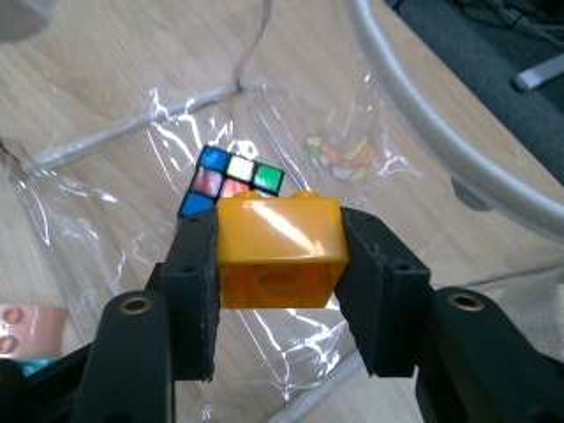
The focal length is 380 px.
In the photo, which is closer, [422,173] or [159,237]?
[159,237]

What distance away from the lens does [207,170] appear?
0.236m

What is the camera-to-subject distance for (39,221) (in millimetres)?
250

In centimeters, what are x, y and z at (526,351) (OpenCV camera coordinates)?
(3.5, 2.0, 5.9)

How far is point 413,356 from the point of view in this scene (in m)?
0.080

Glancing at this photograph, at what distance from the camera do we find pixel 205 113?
1.051ft

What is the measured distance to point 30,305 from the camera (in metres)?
0.213

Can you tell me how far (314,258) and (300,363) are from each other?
0.626 ft

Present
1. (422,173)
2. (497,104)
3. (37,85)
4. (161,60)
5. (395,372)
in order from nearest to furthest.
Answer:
(395,372)
(37,85)
(161,60)
(422,173)
(497,104)

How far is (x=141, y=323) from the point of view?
0.200ft

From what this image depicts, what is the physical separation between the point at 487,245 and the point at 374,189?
0.107m

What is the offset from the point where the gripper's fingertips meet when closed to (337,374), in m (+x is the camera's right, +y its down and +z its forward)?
(0.039, 0.101, 0.149)

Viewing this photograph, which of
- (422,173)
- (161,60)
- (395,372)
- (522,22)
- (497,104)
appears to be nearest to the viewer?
(395,372)

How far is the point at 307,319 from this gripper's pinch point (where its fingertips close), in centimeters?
17.6

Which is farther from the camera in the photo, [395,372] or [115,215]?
[115,215]

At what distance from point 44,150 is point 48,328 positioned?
0.134m

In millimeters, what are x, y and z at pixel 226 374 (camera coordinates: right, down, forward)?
(-36, 106, 245)

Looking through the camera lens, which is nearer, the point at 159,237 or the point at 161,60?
the point at 159,237

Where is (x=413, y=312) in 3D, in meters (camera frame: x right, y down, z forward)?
(0.025, 0.019, 0.076)

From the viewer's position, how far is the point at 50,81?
297mm

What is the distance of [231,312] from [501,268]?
0.751 feet

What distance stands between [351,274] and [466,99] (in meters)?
0.384

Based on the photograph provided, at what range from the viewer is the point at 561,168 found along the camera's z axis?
4.447 ft

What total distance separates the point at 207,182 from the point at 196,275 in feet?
0.554

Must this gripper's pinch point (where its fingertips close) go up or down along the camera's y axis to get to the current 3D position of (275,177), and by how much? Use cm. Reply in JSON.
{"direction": "up", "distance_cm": 3.0}

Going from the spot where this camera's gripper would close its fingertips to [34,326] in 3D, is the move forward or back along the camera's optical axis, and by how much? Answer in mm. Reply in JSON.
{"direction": "forward", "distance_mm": 98}

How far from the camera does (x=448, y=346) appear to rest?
0.064 m
